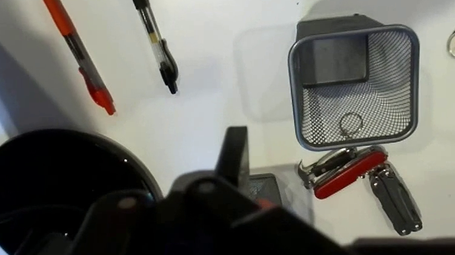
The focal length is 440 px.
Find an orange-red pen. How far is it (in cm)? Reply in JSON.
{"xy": [74, 45], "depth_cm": 41.9}
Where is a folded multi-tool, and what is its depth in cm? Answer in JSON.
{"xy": [395, 199], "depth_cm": 49.4}
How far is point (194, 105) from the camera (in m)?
0.46
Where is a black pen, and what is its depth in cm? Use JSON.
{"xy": [146, 16], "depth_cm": 41.2}
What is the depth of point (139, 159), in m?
0.48
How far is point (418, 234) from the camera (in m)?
0.54
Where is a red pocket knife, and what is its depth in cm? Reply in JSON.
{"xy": [351, 173], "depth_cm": 47.6}
